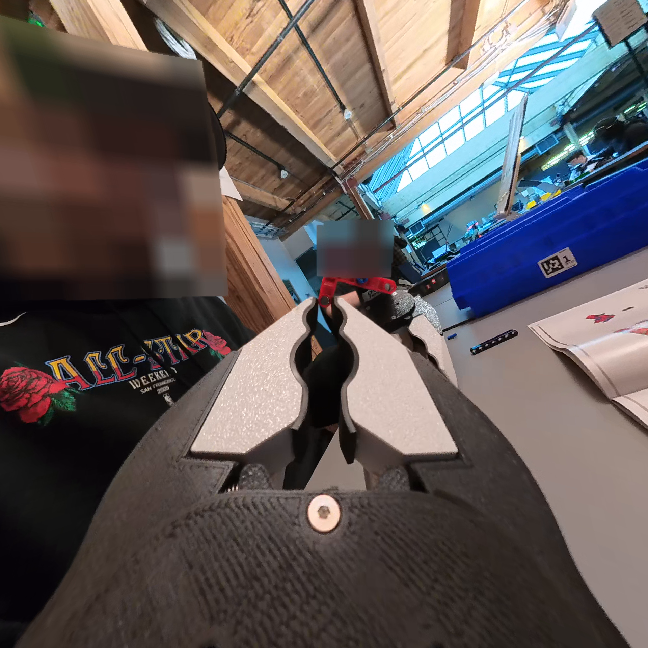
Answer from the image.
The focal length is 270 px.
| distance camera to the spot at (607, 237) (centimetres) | 38 |
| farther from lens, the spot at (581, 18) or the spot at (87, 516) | spot at (581, 18) |
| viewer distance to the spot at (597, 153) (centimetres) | 310 |
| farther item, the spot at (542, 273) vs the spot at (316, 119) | spot at (316, 119) |
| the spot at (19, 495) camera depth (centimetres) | 19 |
